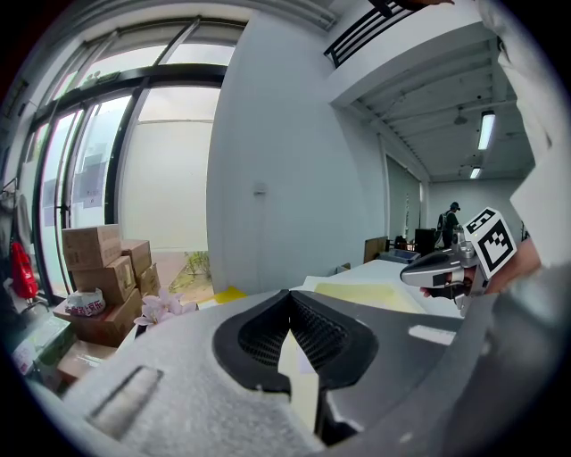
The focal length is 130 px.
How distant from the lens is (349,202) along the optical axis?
1.393 metres

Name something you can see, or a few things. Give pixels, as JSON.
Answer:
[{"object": "person", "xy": [454, 219]}]

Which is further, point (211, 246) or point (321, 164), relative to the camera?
point (321, 164)

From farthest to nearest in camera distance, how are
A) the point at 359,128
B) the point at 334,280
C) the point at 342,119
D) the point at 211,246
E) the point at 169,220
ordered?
the point at 359,128, the point at 342,119, the point at 169,220, the point at 211,246, the point at 334,280

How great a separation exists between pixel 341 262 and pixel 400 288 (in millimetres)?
1142

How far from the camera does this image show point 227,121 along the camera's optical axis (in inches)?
31.53

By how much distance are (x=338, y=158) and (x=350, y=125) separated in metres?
0.615

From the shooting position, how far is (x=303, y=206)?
113.6cm

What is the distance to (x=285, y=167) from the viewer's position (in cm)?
103.8

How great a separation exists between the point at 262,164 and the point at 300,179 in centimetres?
33.8

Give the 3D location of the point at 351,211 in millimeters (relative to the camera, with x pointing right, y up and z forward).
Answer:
(713, 171, 1414)

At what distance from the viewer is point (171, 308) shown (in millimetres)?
148

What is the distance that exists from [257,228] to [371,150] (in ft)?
6.259

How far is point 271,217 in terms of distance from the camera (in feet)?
3.338

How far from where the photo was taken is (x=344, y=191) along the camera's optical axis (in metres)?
1.353

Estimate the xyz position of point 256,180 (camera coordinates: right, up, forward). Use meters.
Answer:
(-0.225, 0.336, 0.947)

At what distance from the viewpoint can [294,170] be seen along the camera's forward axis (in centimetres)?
107.8

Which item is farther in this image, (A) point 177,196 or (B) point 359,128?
(B) point 359,128
